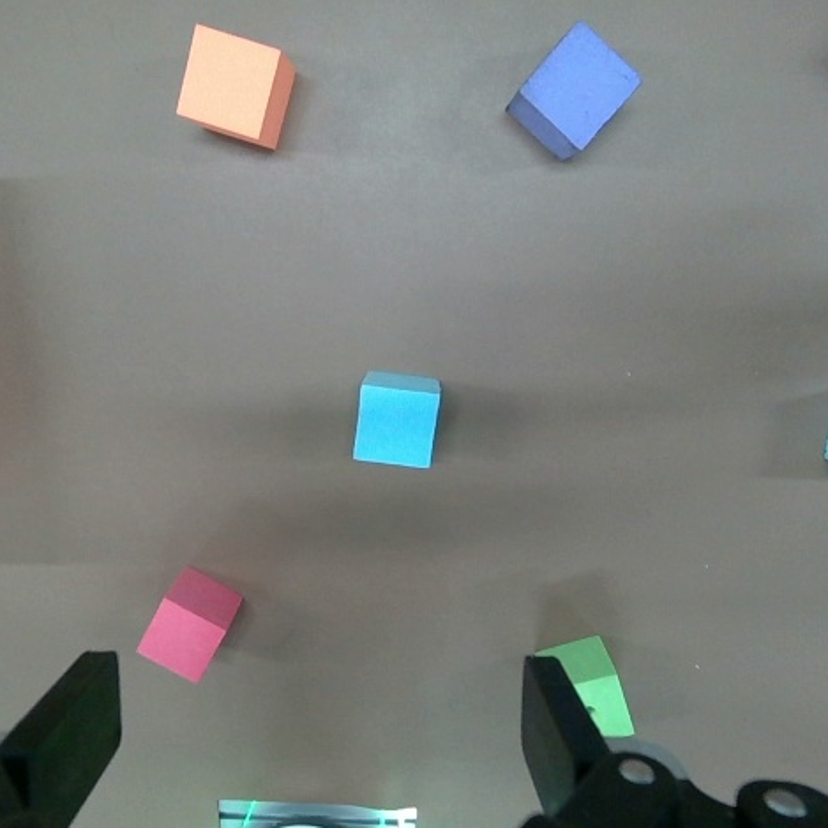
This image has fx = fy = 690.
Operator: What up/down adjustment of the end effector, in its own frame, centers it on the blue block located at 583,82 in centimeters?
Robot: Just 25.4 cm up.
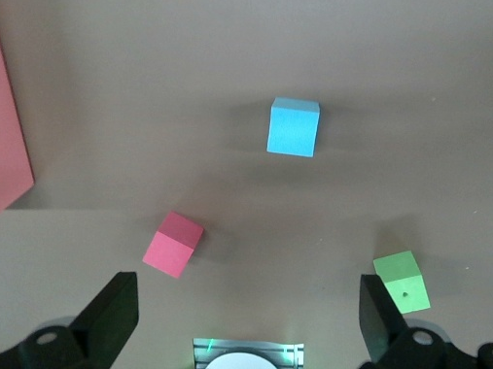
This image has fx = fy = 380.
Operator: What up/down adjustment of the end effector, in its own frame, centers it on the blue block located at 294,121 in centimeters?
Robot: Just 5.8 cm up.
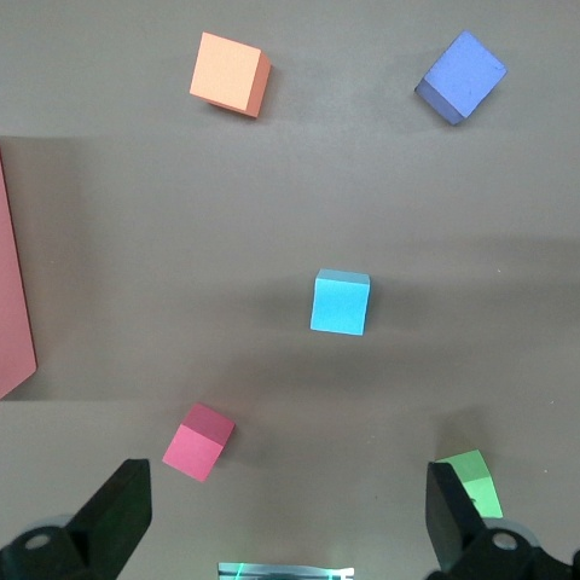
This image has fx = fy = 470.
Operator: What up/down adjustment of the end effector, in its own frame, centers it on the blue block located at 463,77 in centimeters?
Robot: Just 24.7 cm up.
